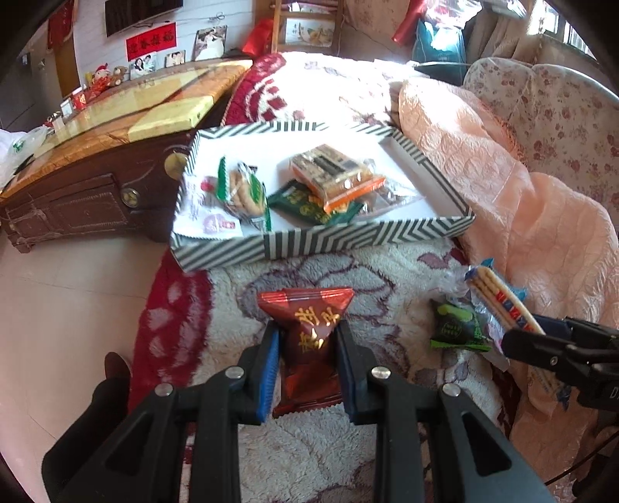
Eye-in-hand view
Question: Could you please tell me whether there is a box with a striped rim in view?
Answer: Yes, there is a white box with a striped rim.

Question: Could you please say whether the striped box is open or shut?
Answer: The striped box is open, with snacks visible inside.

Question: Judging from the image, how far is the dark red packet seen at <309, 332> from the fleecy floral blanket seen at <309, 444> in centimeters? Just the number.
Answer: 9.8

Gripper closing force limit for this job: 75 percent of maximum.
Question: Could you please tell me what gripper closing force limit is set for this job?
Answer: The gripper closing force limit is 75 percent of maximum.

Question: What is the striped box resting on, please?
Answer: A fleecy, patterned blanket

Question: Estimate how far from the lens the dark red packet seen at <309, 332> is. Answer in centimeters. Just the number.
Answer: 10.8

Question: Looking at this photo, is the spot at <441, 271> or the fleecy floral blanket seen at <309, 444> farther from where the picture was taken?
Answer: spot at <441, 271>

